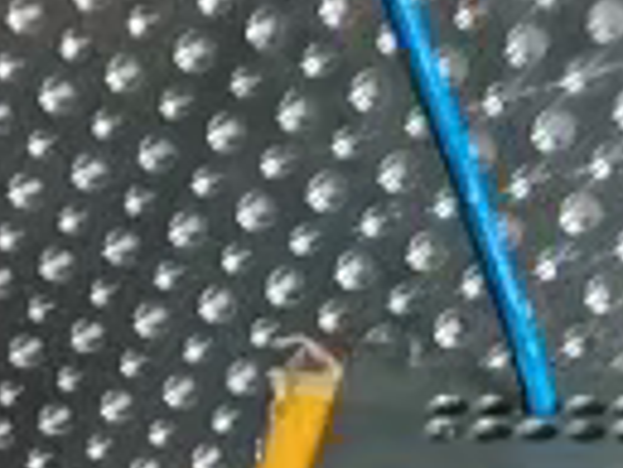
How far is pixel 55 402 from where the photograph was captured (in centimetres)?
40.7

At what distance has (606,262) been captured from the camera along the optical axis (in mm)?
329

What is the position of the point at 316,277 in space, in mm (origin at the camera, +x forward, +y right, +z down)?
(362, 1, 11)

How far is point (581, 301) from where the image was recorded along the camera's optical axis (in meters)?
0.33

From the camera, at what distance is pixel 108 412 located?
1.314ft

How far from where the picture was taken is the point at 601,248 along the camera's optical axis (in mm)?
328

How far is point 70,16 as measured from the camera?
373 mm

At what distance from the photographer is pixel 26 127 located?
0.39m

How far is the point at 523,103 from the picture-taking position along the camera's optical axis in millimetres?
329

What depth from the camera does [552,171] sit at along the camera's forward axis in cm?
32.9

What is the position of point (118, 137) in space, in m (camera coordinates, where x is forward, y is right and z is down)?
(0.376, -0.046, -0.023)
